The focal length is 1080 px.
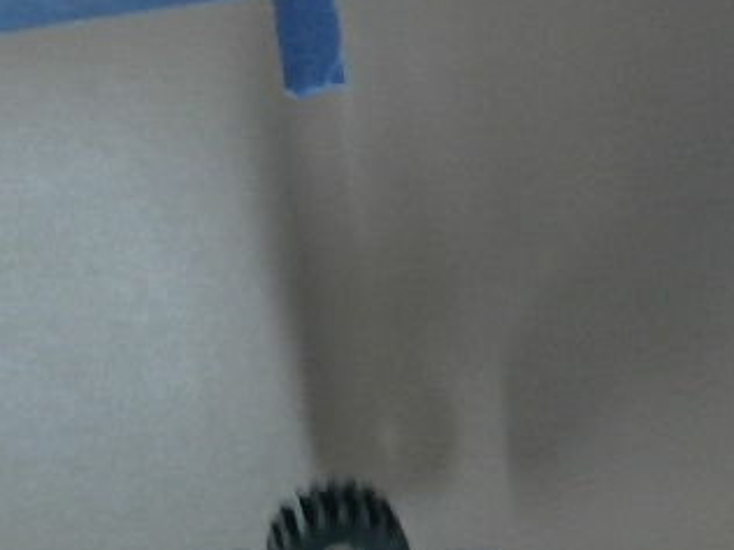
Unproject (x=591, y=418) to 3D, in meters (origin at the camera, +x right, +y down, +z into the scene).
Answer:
(0.037, 0.024, 0.188)

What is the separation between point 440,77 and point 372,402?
0.056 metres

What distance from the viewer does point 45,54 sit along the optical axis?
0.170 m

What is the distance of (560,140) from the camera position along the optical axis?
0.574 ft

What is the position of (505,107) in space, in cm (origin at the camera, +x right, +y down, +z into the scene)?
(2.2, -2.7, 17.4)

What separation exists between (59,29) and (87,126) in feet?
0.053

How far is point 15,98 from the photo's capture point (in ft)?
0.564

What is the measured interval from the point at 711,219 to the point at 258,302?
0.244 ft

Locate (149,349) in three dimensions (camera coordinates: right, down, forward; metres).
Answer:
(-0.037, 0.013, 0.183)

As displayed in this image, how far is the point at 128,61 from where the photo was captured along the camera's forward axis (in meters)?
0.171

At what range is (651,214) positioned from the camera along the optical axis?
0.179 m

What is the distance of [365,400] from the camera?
18.6cm

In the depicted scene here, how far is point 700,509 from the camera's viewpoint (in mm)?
192

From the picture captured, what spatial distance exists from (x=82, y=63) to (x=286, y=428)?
0.232ft

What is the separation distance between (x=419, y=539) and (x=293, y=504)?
2.3 cm

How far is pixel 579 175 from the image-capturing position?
0.579ft

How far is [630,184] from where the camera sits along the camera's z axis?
0.581 feet

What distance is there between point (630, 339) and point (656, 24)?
0.051m
